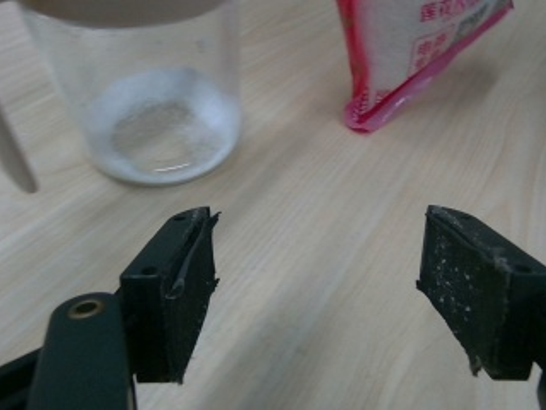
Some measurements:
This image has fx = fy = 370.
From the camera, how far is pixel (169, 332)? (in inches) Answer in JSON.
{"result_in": 2.7}
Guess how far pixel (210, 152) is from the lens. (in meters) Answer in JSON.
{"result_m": 0.168}
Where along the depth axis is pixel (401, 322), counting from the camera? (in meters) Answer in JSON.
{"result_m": 0.137}
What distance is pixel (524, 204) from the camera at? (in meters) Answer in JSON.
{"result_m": 0.180}
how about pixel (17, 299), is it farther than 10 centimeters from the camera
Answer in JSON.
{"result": true}
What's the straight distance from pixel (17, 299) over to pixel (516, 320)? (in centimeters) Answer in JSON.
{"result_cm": 15.2}
